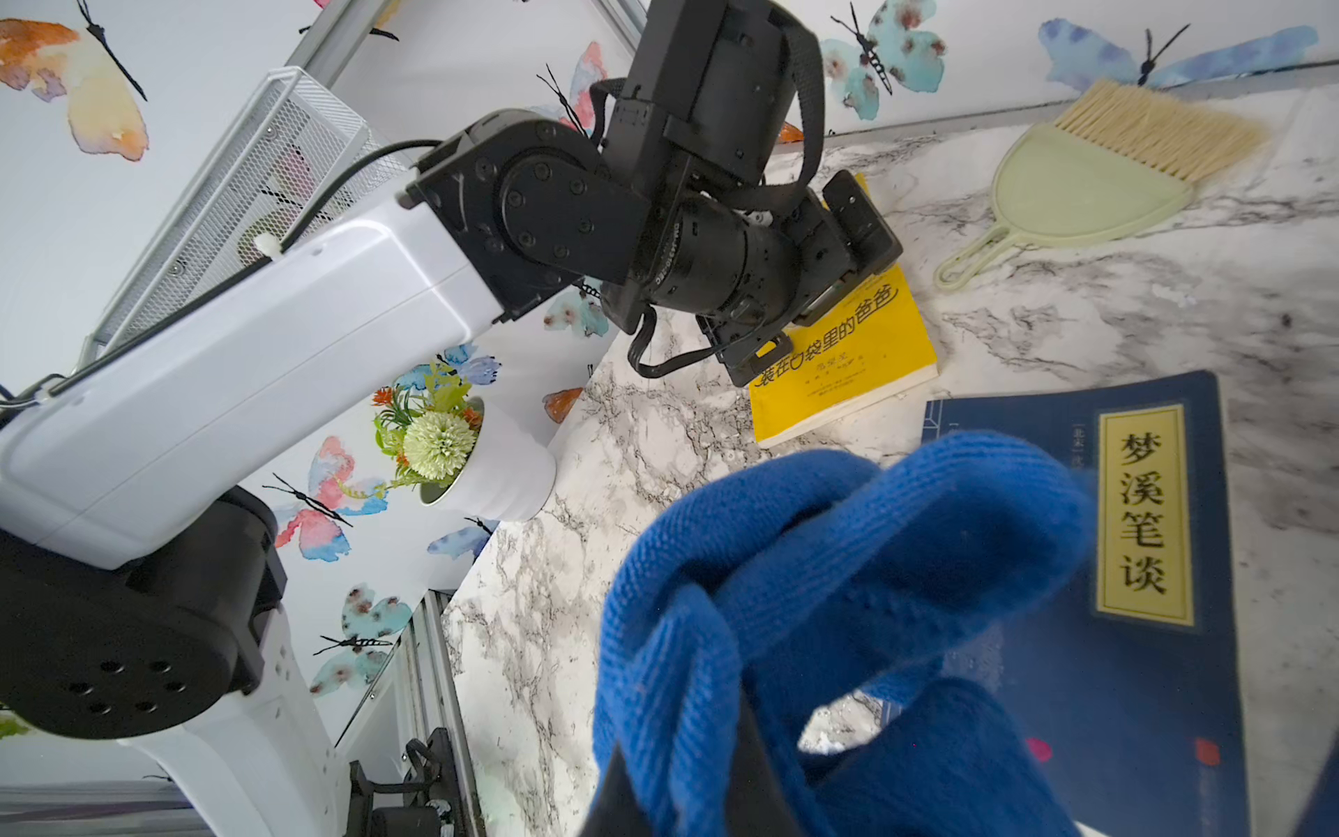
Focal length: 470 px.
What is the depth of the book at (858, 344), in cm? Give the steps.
Physical span ≈ 14.0 cm
Edge pixels: (749, 391), (921, 318)
Span in pixels = √((921 − 749)² + (391 − 318)²) = 187 px
Depth = focal length × physical span ÷ span in pixels = 470 × 14.0 ÷ 187 = 35.2 cm
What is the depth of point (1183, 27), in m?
0.303
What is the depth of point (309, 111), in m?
0.426
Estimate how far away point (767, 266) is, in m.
0.231
